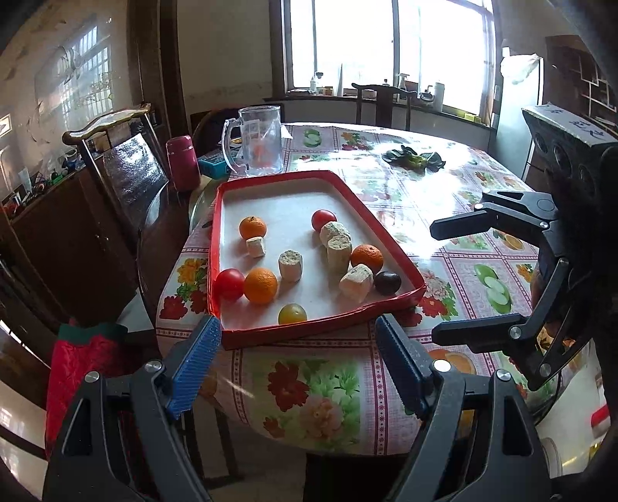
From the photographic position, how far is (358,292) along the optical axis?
0.725 feet

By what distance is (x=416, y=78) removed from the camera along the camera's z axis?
131.2 cm

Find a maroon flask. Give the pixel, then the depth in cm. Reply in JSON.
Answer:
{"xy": [183, 163], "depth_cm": 48.4}

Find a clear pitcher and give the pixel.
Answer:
(259,141)

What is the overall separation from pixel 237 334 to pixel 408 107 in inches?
70.15

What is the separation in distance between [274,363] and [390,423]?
0.365ft

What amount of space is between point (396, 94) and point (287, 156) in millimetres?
1466

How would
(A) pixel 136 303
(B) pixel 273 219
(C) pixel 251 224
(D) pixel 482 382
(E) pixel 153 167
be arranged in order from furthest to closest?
(A) pixel 136 303 → (E) pixel 153 167 → (B) pixel 273 219 → (C) pixel 251 224 → (D) pixel 482 382

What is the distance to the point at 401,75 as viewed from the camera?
130.0 cm

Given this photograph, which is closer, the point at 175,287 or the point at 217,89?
the point at 175,287

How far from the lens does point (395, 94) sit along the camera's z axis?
4.483 ft

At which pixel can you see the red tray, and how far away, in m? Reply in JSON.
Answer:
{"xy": [214, 247], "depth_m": 0.268}

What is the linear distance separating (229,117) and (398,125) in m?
1.29

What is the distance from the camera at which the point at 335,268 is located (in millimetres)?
259

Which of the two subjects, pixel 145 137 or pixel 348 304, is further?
pixel 145 137

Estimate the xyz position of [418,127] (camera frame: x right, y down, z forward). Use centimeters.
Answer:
(91.5, -94.9, 143.7)

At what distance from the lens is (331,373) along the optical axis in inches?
7.03

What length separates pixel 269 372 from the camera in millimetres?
185

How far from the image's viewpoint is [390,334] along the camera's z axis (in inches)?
3.76

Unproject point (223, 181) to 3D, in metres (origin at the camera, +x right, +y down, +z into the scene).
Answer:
(-0.160, -0.157, 0.483)

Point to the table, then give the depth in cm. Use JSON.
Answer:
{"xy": [483, 267], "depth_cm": 26.2}
